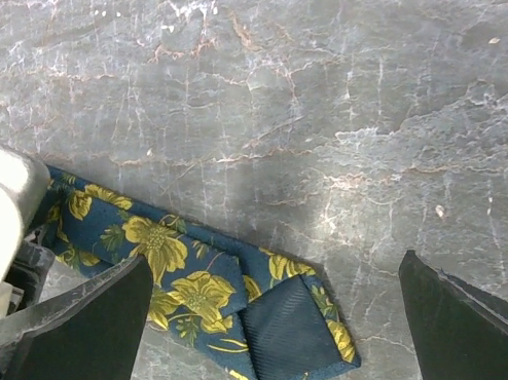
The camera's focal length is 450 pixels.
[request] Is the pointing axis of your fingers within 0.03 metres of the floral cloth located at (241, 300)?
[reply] no
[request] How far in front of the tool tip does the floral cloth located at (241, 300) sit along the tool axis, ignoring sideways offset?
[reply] That'd be 2.3 centimetres.
